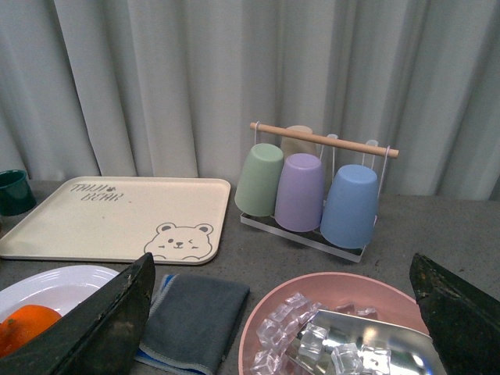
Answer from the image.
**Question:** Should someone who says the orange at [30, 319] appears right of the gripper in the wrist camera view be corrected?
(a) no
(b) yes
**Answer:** (b)

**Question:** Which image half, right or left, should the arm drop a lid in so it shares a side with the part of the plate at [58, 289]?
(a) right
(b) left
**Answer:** (b)

